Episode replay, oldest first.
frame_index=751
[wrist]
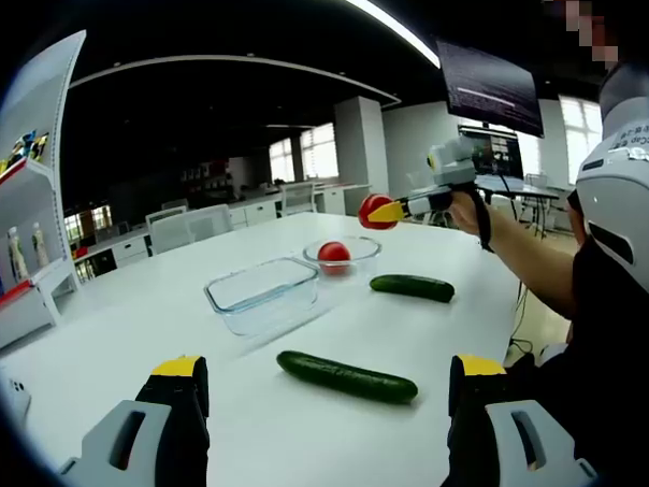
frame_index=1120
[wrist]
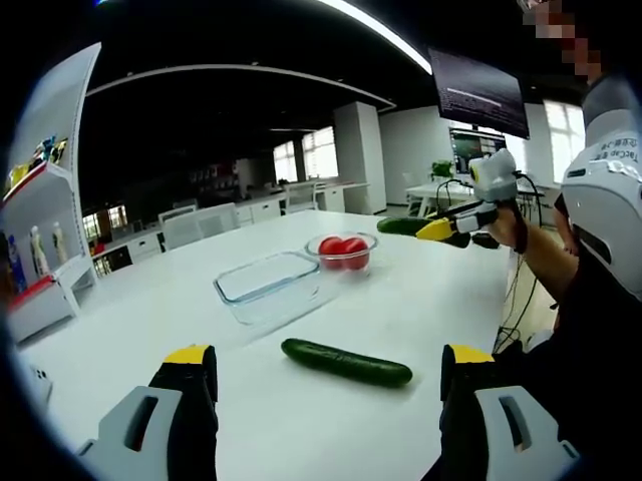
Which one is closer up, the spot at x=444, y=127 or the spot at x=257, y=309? The spot at x=257, y=309
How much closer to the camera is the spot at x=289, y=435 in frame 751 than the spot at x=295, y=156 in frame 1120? 496.4 cm
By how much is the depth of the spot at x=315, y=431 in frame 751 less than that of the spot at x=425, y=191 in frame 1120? 181.8 cm
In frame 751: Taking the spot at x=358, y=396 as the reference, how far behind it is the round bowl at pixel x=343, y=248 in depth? About 29.0 cm
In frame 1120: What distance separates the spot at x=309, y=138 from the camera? About 506.8 cm
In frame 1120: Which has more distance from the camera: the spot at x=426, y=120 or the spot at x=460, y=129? The spot at x=426, y=120
